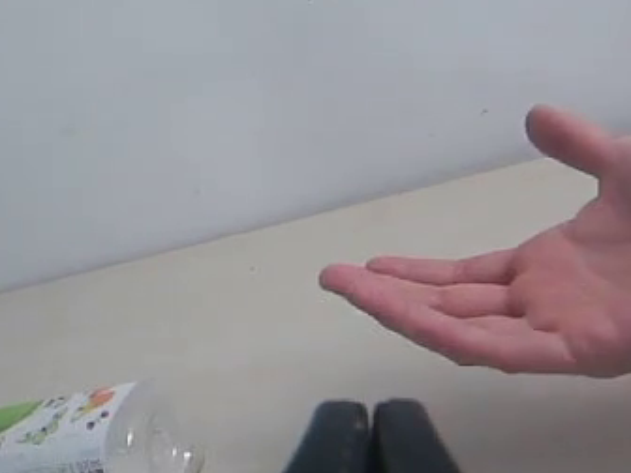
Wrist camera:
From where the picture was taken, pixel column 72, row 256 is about 0.847 m away.
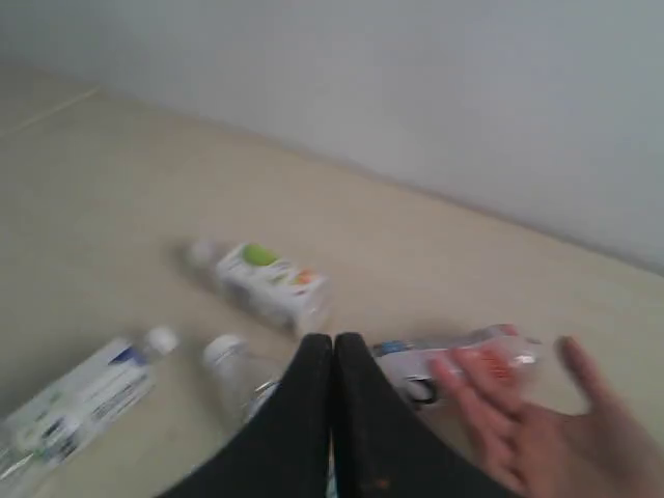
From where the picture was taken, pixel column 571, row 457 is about 0.361 m away.
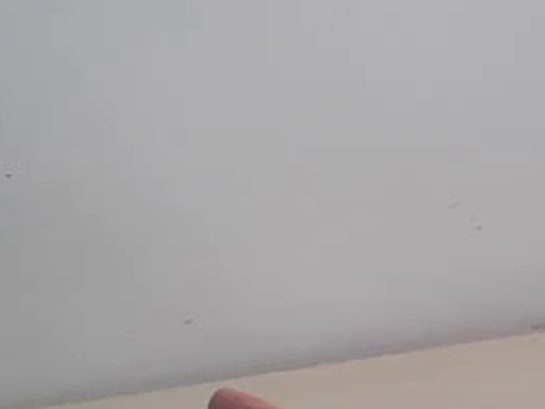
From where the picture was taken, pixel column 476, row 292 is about 0.710 m away.
